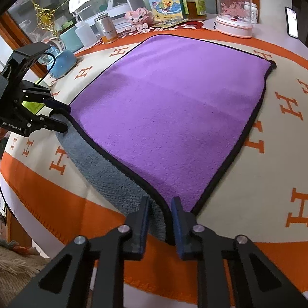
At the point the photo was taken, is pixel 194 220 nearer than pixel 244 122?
Yes

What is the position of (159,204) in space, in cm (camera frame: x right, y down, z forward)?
(0.5, 4.5, 12.3)

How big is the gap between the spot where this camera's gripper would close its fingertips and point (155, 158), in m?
0.051

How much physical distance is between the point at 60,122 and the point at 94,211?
0.499 feet

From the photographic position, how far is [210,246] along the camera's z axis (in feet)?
0.187

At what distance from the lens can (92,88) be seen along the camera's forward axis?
0.817ft

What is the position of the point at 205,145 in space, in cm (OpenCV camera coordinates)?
(5.5, -1.0, 15.0)

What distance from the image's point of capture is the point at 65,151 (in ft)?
0.649

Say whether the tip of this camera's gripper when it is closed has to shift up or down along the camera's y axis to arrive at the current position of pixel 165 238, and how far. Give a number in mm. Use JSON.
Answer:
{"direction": "down", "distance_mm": 31}

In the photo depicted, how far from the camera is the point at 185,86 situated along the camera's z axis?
18.8cm

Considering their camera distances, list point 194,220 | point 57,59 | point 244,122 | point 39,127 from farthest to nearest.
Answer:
point 57,59
point 39,127
point 244,122
point 194,220

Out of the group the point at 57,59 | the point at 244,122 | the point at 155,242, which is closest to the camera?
the point at 155,242

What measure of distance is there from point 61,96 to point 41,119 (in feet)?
0.563

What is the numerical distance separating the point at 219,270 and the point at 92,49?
0.599 meters

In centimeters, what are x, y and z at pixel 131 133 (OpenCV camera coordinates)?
(-2.8, -2.6, 18.0)

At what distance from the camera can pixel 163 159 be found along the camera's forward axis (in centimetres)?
15.6

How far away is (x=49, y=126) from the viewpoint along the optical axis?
18.6 cm

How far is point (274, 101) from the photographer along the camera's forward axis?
0.491 feet

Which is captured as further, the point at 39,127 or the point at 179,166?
the point at 39,127

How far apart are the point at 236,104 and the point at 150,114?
0.374 feet

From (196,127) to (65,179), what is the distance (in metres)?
0.197

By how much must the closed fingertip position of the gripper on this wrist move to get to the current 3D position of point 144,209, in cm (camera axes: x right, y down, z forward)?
(-1.4, -0.5, -2.9)

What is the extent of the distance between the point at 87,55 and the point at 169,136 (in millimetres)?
450

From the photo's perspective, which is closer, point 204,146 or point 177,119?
point 204,146

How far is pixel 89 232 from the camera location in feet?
0.485

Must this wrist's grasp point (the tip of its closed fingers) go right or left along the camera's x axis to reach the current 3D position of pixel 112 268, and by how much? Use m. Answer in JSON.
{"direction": "left", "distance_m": 0.025}

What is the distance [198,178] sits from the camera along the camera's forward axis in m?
0.139
